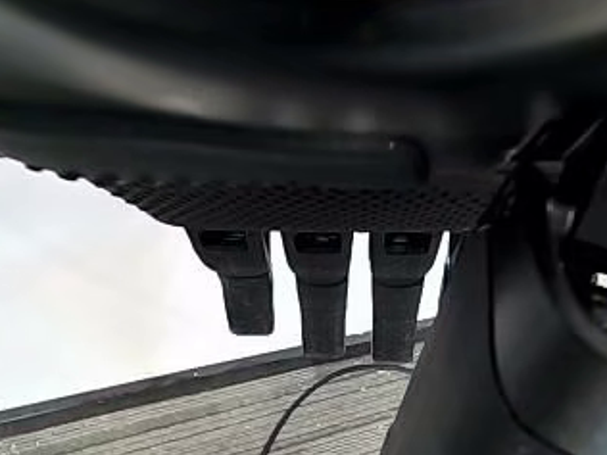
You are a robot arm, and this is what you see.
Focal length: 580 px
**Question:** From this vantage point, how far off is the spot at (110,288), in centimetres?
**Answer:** Roughly 44.3 cm.

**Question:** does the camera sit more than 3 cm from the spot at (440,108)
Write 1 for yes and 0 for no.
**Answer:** 1

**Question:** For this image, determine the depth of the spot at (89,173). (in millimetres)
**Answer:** 67 mm, roughly.

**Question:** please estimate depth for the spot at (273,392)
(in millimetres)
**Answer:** Depth: 603 mm.

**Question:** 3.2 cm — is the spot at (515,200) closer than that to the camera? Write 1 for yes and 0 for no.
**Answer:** 0

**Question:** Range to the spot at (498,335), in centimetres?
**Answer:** The camera is 5.9 cm from the spot at (498,335).

